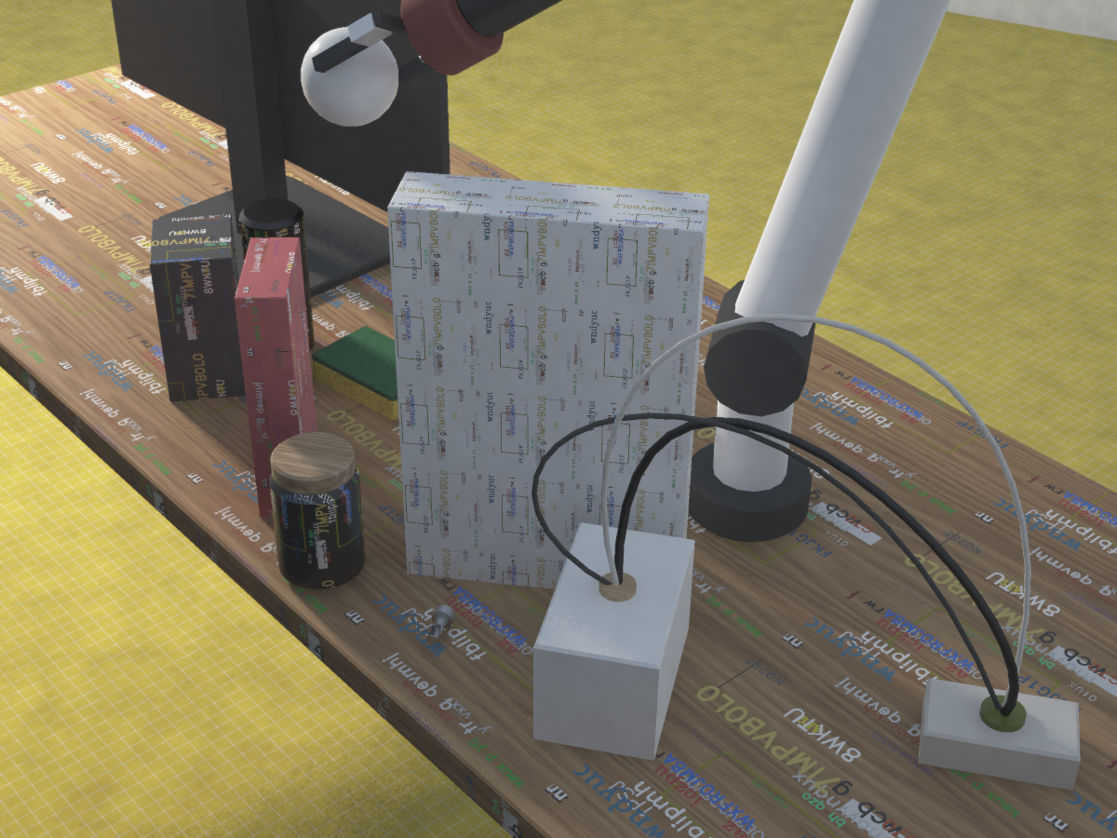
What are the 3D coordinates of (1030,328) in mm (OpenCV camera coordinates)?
(820, -158, 2861)

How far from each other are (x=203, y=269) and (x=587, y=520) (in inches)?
15.58

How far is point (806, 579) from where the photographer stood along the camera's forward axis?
119.0 cm

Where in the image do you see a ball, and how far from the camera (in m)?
(350, 82), 1.100 m

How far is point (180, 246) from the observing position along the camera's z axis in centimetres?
132.4

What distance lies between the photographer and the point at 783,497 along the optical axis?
47.76 inches

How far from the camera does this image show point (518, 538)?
1.156 metres

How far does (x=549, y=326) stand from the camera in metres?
1.056

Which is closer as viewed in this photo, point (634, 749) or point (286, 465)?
point (634, 749)

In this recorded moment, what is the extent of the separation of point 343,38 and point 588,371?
0.280 m

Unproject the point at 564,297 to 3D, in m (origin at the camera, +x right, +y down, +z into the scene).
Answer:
(0.004, -0.077, 1.042)

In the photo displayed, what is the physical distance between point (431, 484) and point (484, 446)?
0.173 ft

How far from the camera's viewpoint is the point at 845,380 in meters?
1.411

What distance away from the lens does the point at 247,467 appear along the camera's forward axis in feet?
4.256

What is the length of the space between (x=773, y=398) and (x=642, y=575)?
17.7 cm

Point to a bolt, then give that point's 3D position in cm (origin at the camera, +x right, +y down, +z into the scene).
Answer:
(440, 622), at (-8.1, 14.0, 113.1)

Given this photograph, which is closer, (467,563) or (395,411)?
(467,563)

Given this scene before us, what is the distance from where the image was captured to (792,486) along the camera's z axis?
122.5 cm

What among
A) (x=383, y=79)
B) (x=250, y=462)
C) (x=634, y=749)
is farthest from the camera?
(x=250, y=462)
